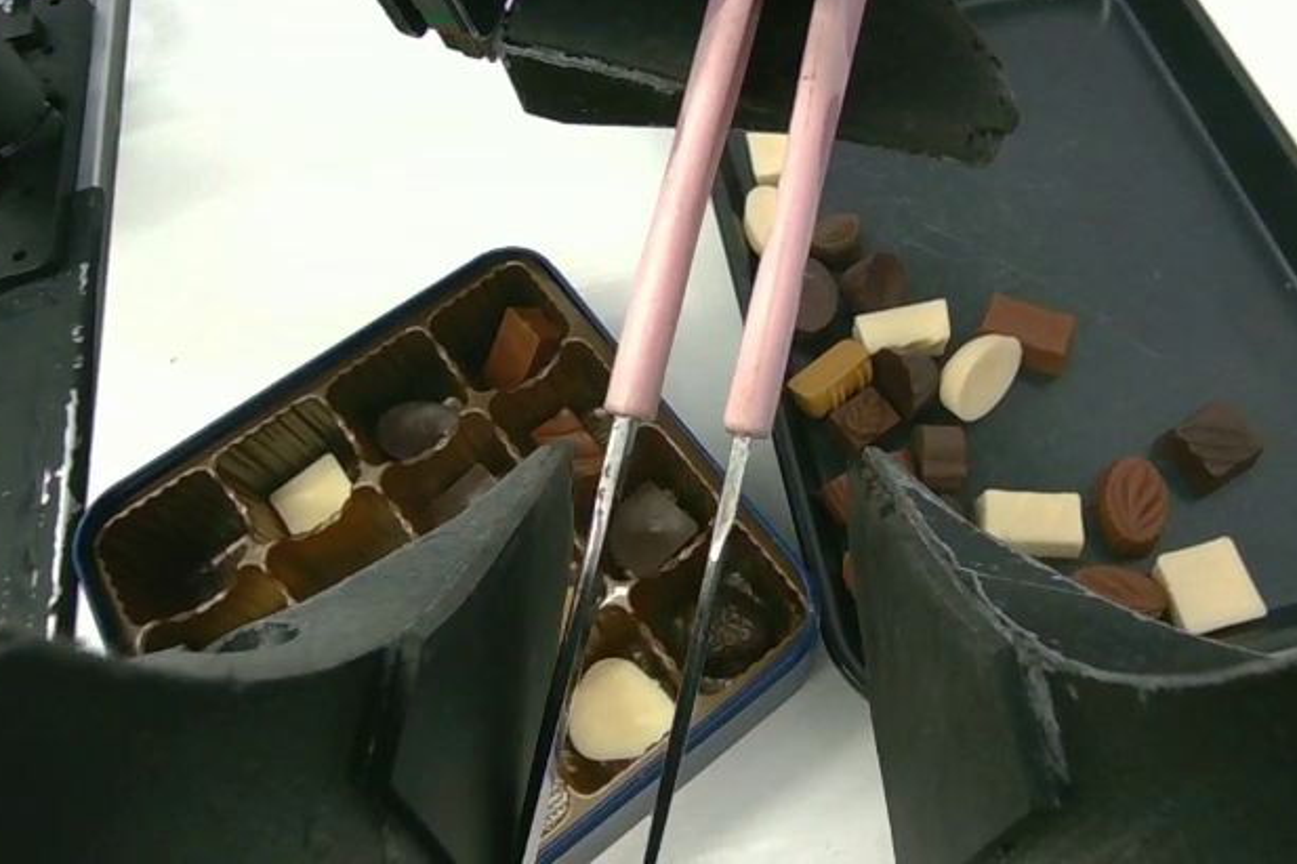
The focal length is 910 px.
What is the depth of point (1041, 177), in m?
0.404
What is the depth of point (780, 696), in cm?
28.5
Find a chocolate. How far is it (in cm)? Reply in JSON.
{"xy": [1211, 444], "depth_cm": 32.3}
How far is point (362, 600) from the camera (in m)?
0.085
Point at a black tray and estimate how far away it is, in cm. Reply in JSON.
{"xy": [1148, 217], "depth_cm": 39.0}
